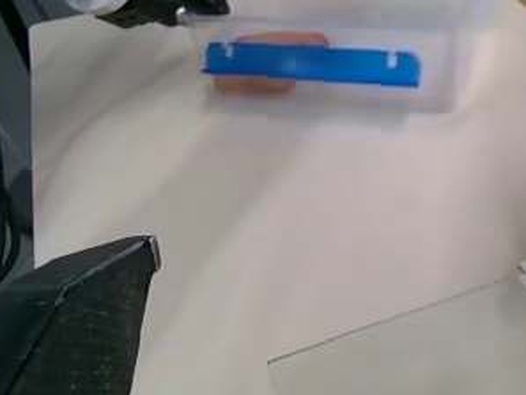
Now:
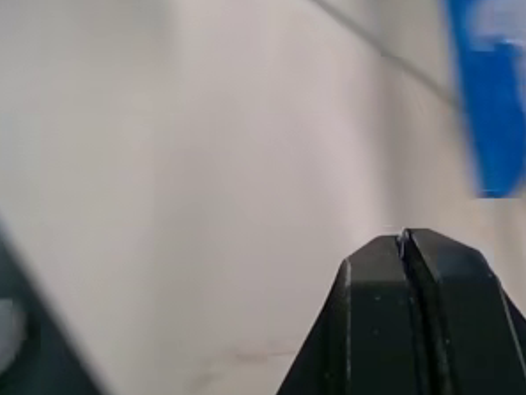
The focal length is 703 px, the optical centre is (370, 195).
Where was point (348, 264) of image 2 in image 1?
on the gripper
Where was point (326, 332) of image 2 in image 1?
on the gripper
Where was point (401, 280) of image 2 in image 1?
on the gripper
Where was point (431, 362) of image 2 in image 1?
on the gripper
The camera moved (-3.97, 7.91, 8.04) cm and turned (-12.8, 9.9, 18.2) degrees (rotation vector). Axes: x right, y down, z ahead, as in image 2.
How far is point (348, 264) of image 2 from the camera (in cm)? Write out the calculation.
In image 1: it moves with the camera, so can't triangulate
Estimated depth ≈ 8.2 cm
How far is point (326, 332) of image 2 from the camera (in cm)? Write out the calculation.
In image 1: it moves with the camera, so can't triangulate
Estimated depth ≈ 7.3 cm
